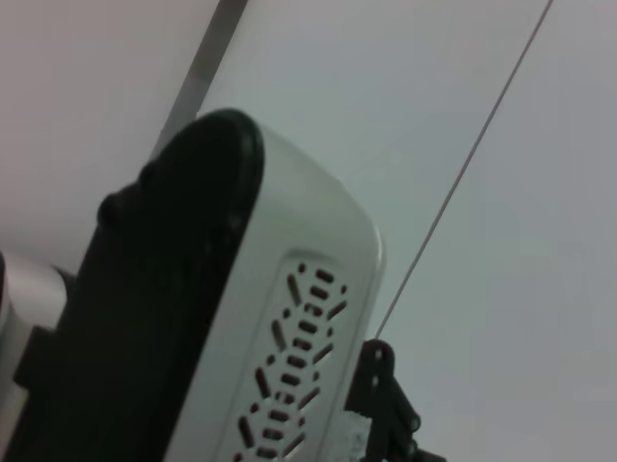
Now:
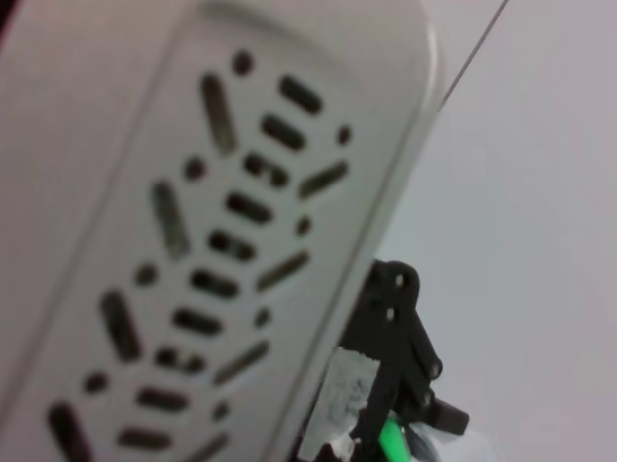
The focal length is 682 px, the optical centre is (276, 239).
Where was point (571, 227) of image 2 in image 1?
[580, 287]
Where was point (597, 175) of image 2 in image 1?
[598, 238]
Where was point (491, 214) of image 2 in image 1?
[506, 278]
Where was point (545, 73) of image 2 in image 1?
[542, 150]
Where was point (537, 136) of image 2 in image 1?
[541, 205]
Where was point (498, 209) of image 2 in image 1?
[513, 274]
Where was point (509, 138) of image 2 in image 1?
[515, 209]
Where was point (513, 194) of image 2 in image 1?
[525, 260]
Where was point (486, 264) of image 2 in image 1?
[507, 326]
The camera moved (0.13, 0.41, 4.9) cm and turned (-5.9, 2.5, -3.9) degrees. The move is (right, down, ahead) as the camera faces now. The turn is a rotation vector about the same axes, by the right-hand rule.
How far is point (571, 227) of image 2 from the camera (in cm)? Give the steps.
In image 1: (580, 287)
Lens distortion: small
With the camera's turn undone = (580, 287) rotated by (5.9, -2.5, 3.9) degrees = (543, 236)
Shift in x = 543 - 571 = -28 px
Pixels from centre = 543 - 276 = 267 px
Depth = (focal length * move right - pixels from centre * move ahead) / shift = (682 * 0.13 - 267 * 4.9) / (-28) = (88.66 - 1308.3) / (-28) = -1219.64 / (-28) = 43.6 cm
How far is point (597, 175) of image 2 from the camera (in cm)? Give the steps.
In image 1: (598, 238)
Lens distortion: small
With the camera's turn undone = (598, 238) rotated by (5.9, -2.5, 3.9) degrees = (565, 189)
Shift in x = 565 - 597 = -32 px
Pixels from centre = 565 - 276 = 289 px
Depth = (focal length * move right - pixels from centre * move ahead) / shift = (682 * 0.13 - 289 * 4.9) / (-32) = (88.66 - 1416.1) / (-32) = -1327.44 / (-32) = 41.5 cm
